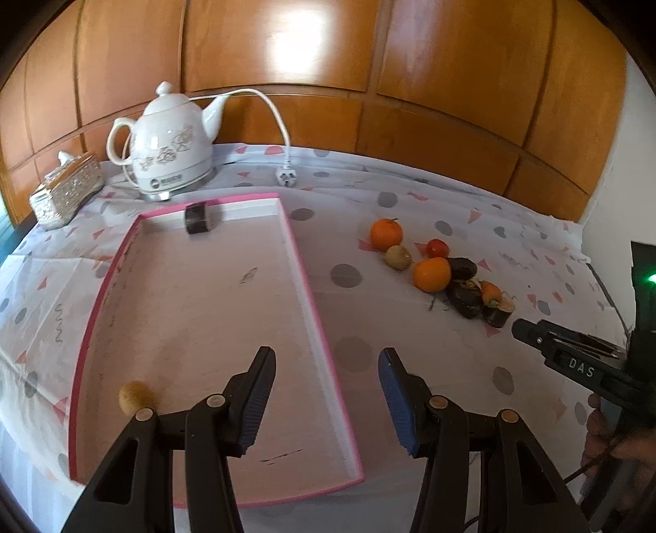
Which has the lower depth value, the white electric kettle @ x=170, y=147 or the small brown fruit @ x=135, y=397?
The small brown fruit.
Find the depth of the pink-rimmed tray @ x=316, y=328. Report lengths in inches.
About 6.3 in.
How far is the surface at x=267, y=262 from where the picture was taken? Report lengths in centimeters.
About 23.8 cm.
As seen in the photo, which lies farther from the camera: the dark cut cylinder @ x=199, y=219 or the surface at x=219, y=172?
The surface at x=219, y=172.
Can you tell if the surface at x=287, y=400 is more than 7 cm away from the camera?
Yes.
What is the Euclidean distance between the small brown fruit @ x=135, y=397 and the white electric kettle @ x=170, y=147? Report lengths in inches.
About 13.1 in.
